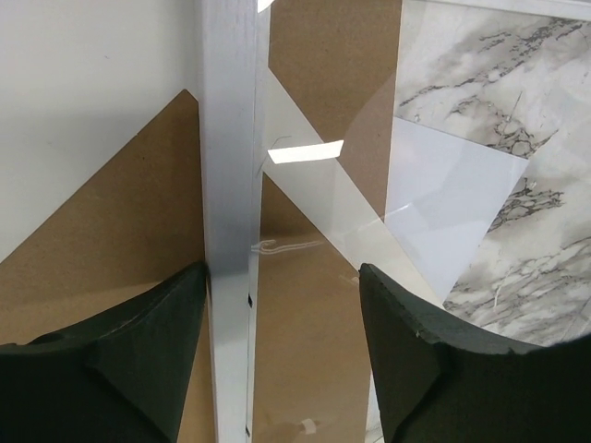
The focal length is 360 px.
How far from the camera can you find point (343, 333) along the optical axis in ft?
0.688

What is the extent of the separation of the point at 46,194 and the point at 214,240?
5.8 centimetres

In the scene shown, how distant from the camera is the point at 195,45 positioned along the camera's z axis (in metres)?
0.109

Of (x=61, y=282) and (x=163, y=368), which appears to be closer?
(x=163, y=368)

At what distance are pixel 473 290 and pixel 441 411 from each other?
0.191 meters

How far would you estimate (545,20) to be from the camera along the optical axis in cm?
14.9

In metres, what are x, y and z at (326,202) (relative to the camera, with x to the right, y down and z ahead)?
(0.012, -0.010, 0.157)

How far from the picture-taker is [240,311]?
0.542ft

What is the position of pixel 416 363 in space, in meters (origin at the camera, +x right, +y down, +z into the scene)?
(0.026, 0.030, 0.079)

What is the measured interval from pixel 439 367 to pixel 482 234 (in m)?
0.165

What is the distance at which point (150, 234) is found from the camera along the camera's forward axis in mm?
136

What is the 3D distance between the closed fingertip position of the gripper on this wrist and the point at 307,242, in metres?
0.022

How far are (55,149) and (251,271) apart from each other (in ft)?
0.281

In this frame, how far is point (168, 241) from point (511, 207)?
0.605ft

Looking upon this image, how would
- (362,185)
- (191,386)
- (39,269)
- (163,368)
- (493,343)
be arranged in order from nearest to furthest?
1. (493,343)
2. (163,368)
3. (39,269)
4. (362,185)
5. (191,386)

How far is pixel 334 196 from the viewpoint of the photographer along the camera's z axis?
156 mm

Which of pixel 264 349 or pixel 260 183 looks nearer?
pixel 260 183

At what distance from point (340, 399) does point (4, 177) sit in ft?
0.744

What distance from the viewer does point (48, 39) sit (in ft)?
0.318

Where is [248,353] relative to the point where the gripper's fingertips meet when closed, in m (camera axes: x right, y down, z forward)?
(-0.019, 0.047, 0.037)

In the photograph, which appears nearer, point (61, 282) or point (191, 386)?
point (61, 282)

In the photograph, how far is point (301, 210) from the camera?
0.505ft

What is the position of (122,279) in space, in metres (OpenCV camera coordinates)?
(-0.070, 0.021, 0.142)

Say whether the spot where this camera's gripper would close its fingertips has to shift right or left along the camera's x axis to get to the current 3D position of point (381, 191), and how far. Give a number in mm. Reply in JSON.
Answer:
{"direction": "right", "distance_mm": 45}

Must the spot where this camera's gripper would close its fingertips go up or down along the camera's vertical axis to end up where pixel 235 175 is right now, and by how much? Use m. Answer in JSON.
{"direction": "up", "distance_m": 0.037}

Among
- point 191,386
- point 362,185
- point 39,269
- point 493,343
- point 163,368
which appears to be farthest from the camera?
point 191,386

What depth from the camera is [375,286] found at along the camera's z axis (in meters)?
0.119
